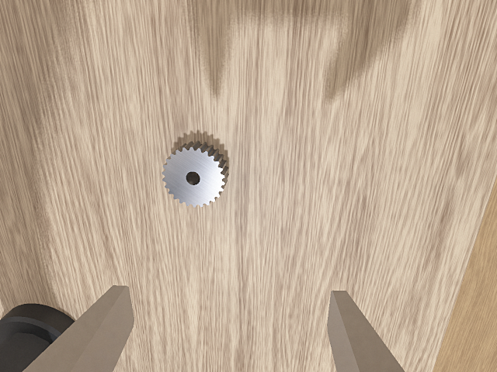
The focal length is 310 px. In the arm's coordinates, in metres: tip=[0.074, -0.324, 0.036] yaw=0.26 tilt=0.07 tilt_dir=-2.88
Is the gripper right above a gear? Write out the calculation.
Gear: pixel (190, 181)
Going straight down, the gripper lands at: (259, 172)
Error right in the image ≈ -0.048 m
Error up in the image ≈ -0.004 m
Image right, in the arm's axes = (cos(yaw), sin(yaw)) = (cos(0.26), sin(0.26)) = (0.966, 0.257)
Image up, in the arm's axes = (-sin(yaw), cos(yaw)) = (-0.257, 0.966)
Move = error right × image right + error up × image up = -0.048 × (0.966, 0.257) + (-0.004) × (-0.257, 0.966) = (-0.045, -0.016) m
Target = tip + move = (0.074, -0.324) + (-0.045, -0.016) = (0.029, -0.340) m
Length of the move = √((-0.045)² + (-0.016)²) = 0.048 m
Lined up (within 0.02 m)? 0.048 ≥ 0.02, so no
